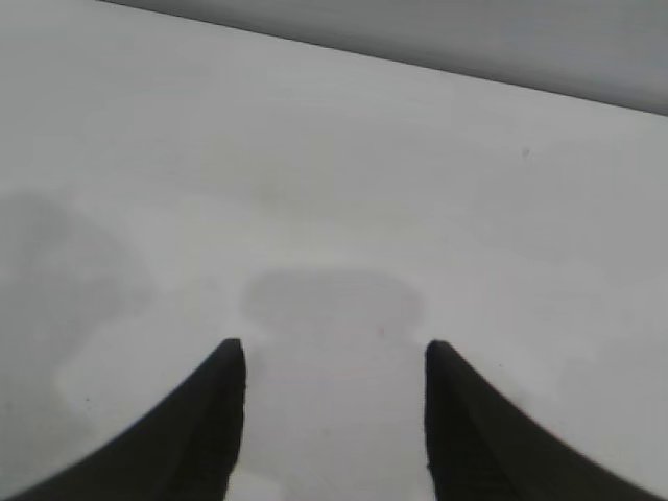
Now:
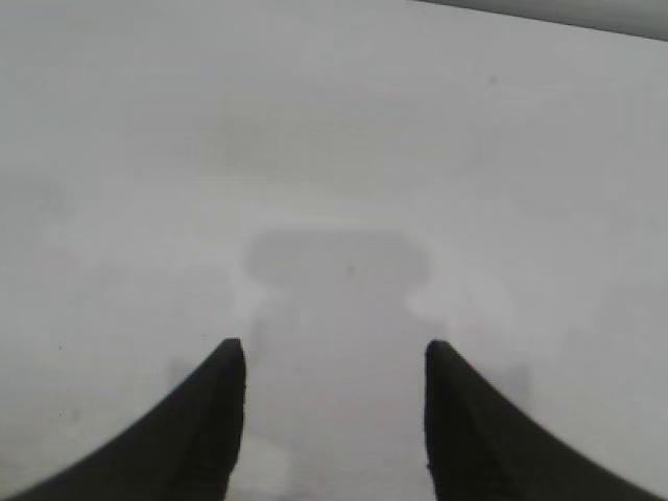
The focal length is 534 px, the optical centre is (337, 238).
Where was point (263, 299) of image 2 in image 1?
[292, 355]
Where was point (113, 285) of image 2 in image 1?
[143, 335]
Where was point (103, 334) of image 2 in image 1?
[130, 385]
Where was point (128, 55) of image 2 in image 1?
[172, 112]
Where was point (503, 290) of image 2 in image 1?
[533, 357]
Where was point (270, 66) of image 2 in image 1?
[309, 127]
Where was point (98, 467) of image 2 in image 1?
on the gripper
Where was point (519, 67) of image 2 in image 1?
[548, 138]
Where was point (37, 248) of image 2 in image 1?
[70, 296]
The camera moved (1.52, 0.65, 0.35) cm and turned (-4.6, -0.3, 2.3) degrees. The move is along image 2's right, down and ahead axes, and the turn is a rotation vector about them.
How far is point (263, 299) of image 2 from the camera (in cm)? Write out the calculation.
Match in image 1: (292, 355)
Lens distortion: small
With the camera's turn undone = (292, 355) rotated by (4.6, 0.3, -2.3) degrees = (299, 312)
Disparity in x = 299 - 263 = 36 px
Pixels from centre = 299 - 337 = -38 px
Depth = (focal length * move right - pixels from centre * move ahead) / disparity = (534 * 1.52 - (-38) * 0.35) / 36 = (811.68 - (-13.3)) / 36 = 824.98 / 36 = 22.9 cm
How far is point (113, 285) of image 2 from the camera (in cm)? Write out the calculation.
Match in image 1: (143, 335)
Lens distortion: small
With the camera's turn undone = (143, 335) rotated by (4.6, 0.3, -2.3) degrees = (152, 299)
Disparity in x = 152 - 113 = 39 px
Pixels from centre = 152 - 337 = -185 px
Depth = (focal length * move right - pixels from centre * move ahead) / disparity = (534 * 1.52 - (-185) * 0.35) / 39 = (811.68 - (-64.75)) / 39 = 876.43 / 39 = 22.5 cm
